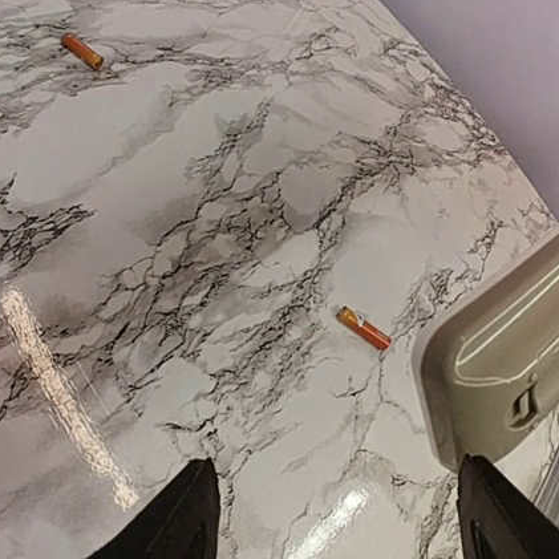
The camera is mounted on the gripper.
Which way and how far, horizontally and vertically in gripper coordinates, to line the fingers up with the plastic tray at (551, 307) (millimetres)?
52 right / 32 up

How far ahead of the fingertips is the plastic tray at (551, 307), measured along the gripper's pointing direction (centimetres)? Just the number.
2.3

